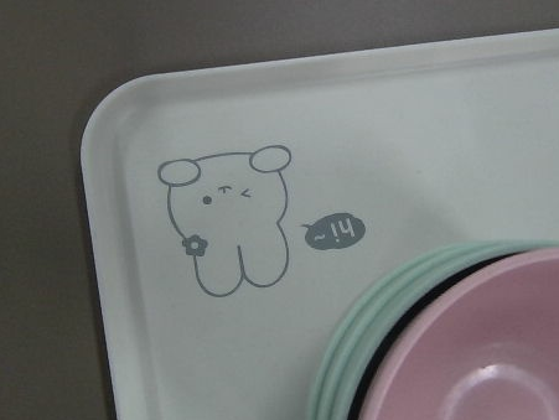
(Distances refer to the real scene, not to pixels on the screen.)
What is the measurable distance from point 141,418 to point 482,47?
232 millimetres

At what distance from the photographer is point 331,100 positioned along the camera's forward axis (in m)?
0.27

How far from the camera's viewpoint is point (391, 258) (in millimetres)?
267

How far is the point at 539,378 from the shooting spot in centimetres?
22.3

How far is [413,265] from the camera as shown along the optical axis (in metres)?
0.26

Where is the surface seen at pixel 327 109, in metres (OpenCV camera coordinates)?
(0.023, -0.047, 0.269)

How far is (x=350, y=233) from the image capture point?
266 millimetres

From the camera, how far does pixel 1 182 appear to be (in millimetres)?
252

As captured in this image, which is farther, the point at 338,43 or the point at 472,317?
the point at 338,43

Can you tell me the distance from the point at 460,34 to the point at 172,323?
0.20 meters

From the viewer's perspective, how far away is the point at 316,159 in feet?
0.87

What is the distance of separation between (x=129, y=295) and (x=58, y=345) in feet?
0.11

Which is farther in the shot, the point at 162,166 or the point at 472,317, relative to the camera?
the point at 162,166

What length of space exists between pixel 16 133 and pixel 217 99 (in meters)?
0.09

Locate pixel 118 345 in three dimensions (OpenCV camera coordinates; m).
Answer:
(-0.068, 0.057, 0.250)

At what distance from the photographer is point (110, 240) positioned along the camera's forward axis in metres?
0.25
